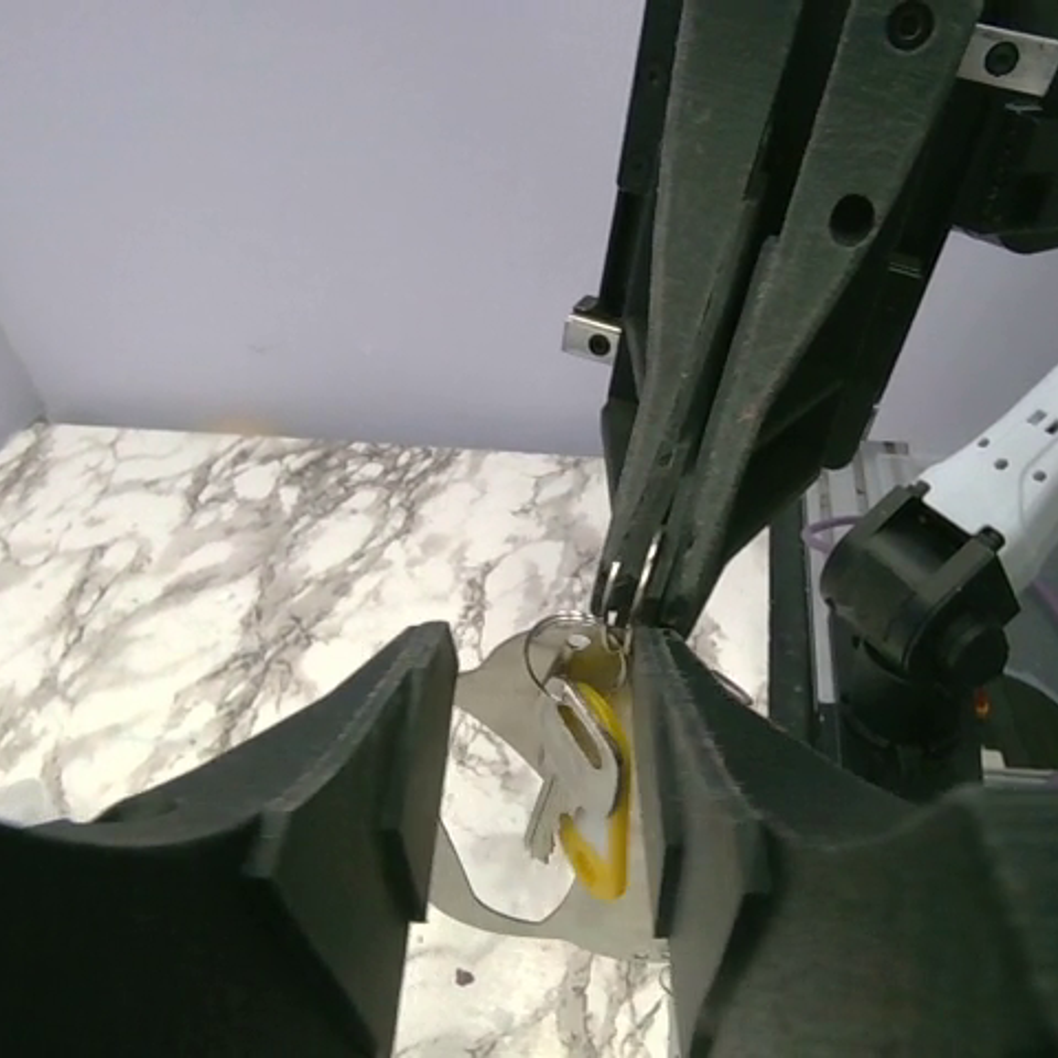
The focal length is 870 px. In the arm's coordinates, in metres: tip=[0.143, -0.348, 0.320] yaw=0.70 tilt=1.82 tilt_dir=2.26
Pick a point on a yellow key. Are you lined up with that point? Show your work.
Yellow key: pixel (616, 823)
Spot straight below the gripper: (546, 703)
Error right in the image ≈ 0.012 m
Error up in the image ≈ -0.011 m
Image right, in the arm's axes = (cos(yaw), sin(yaw)) = (cos(0.70), sin(0.70)) = (0.765, 0.644)
Image up, in the arm's axes = (-sin(yaw), cos(yaw)) = (-0.644, 0.765)
Move = error right * image right + error up * image up = 0.012 * (0.765, 0.644) + (-0.011) * (-0.644, 0.765) = (0.016, -0.001) m
Goal = tip + move = (0.143, -0.348) + (0.016, -0.001) = (0.159, -0.349) m
Length of the move = sqrt(0.016^2 + (-0.001)^2) = 0.016 m
Lined up (within 0.02 m)? 0.016 < 0.02, so yes
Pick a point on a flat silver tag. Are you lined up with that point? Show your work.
Flat silver tag: pixel (492, 865)
Spot straight below the gripper: (546, 703)
Error right in the image ≈ -0.051 m
Error up in the image ≈ 0.155 m, ignoring height (the point only appears below the landing spot because of the viewpoint)
Image right, in the arm's axes = (cos(yaw), sin(yaw)) = (cos(0.70), sin(0.70)) = (0.765, 0.644)
Image up, in the arm's axes = (-sin(yaw), cos(yaw)) = (-0.644, 0.765)
Move = error right * image right + error up * image up = -0.051 * (0.765, 0.644) + 0.155 * (-0.644, 0.765) = (-0.139, 0.086) m
Goal = tip + move = (0.143, -0.348) + (-0.139, 0.086) = (0.004, -0.262) m
Length of the move = sqrt((-0.139)^2 + 0.086^2) = 0.163 m
Lined up (within 0.02 m)? 0.163 >= 0.02, so no
